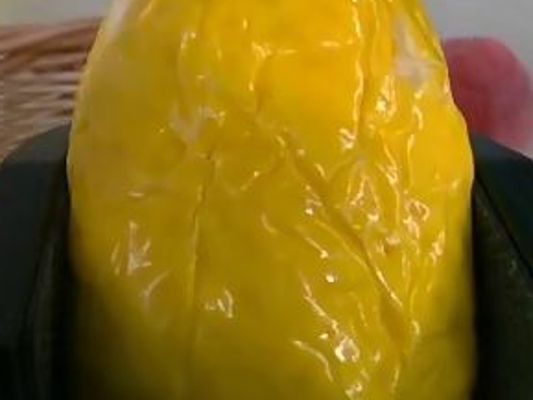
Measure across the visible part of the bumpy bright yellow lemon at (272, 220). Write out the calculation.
Physical size ≈ 3.9 cm
Edges: (74, 223), (469, 219)
Apparent size = √((469 − 74)² + (223 − 219)²) = 395 px
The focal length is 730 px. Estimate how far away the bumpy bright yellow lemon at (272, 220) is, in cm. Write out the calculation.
Distance = focal length × physical size / apparent size = 730 × 3.9 / 395 = 7.2 cm
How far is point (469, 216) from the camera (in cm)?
7.4
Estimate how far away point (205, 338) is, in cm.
6.2
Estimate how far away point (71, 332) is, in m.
0.071
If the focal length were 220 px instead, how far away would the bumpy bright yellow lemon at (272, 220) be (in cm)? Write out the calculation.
Distance = focal length × physical size / apparent size = 220 × 3.9 / 395 = 2.2 cm
